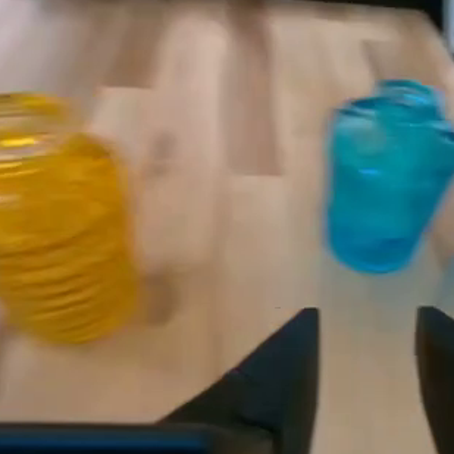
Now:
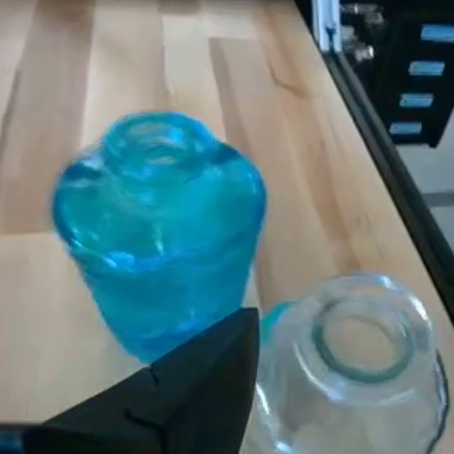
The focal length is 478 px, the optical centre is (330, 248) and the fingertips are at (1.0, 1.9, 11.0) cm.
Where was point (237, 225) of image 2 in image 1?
[445, 161]
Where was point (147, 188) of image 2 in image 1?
[392, 127]
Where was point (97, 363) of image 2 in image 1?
[317, 267]
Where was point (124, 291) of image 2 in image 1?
[364, 200]
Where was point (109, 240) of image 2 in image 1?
[366, 158]
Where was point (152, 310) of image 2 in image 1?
[377, 218]
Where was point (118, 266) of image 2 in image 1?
[369, 178]
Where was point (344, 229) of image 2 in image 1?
out of view
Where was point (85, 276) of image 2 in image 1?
[337, 186]
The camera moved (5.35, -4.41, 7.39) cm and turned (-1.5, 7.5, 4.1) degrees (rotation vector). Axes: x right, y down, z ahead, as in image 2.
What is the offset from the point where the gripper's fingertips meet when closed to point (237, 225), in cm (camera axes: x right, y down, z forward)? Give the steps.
In image 1: (445, 161)
Lens distortion: small
Corrected for the turn = (445, 161) rotated by (1.5, -7.5, -4.1) degrees = (374, 144)
Shift in x = 374 - 237 = 137 px
Pixels from centre = 374 - 330 = 44 px
Depth = (focal length * move right - pixels from centre * move ahead) / shift = (478 * 5.35 - 44 * 7.39) / 137 = (2557.3 - 325.16) / 137 = 2232.14 / 137 = 16.3 cm
Right of the camera = (x - centre x) * depth / focal length = (237 - 330) * 16.3 / 478 = -3.2 cm
Down from the camera = (y - centre y) * depth / focal length = (225 - 248) * 16.3 / 478 = -0.8 cm
From the fingertips = (right, down, depth) - fingertips = (-3.2, -0.8, 16.3) - (1.0, 1.9, 11.0) = (-4.2, -2.7, 5.3) cm
Between the fingers? no
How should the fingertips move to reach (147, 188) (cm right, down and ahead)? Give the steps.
In image 1: (392, 127)
Lens distortion: small
Corrected for the turn = (392, 127) rotated by (1.5, -7.5, -4.1) degrees = (320, 113)
Shift in x = 320 - 147 = 173 px
Pixels from centre = 320 - 330 = -10 px
Depth = (focal length * move right - pixels from centre * move ahead) / shift = (478 * 5.35 - (-10) * 7.39) / 173 = (2557.3 - (-73.9)) / 173 = 2631.2 / 173 = 15.2 cm
Right of the camera = (x - centre x) * depth / focal length = (147 - 330) * 15.2 / 478 = -5.8 cm
Down from the camera = (y - centre y) * depth / focal length = (188 - 248) * 15.2 / 478 = -1.9 cm
From the fingertips = (right, down, depth) - fingertips = (-5.8, -1.9, 15.2) - (1.0, 1.9, 11.0) = (-6.8, -3.8, 4.2) cm
Between the fingers? no
